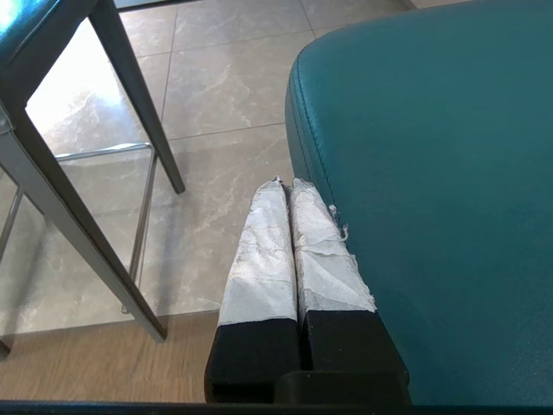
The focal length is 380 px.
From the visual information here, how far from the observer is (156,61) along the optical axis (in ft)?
4.87

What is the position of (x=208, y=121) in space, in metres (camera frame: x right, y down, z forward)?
(-0.223, -0.281, 1.213)

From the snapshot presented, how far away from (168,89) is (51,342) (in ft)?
3.08

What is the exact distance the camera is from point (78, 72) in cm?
147.4

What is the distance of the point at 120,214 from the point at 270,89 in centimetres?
67.6

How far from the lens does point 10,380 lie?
0.70 m

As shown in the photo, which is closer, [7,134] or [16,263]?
[7,134]

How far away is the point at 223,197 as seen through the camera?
991 mm

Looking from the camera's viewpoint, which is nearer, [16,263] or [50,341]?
[50,341]

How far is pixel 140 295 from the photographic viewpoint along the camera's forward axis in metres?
0.63

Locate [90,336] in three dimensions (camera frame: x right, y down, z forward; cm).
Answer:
(-39.2, 27.1, 75.4)

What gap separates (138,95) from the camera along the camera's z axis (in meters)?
0.74

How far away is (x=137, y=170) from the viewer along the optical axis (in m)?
1.08

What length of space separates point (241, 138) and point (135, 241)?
0.45 metres

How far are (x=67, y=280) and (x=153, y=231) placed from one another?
22.7cm

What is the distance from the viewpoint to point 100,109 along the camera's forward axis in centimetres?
130.2

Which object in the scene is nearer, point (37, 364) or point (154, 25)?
point (37, 364)

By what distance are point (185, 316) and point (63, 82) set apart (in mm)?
1183

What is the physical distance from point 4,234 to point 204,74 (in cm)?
86.3

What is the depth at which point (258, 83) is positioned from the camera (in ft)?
4.39

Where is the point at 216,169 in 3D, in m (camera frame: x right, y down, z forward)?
(-0.173, -0.109, 1.065)

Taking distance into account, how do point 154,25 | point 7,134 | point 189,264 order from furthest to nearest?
point 154,25
point 189,264
point 7,134

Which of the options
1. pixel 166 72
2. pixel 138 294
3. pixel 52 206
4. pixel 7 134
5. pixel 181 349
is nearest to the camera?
pixel 7 134
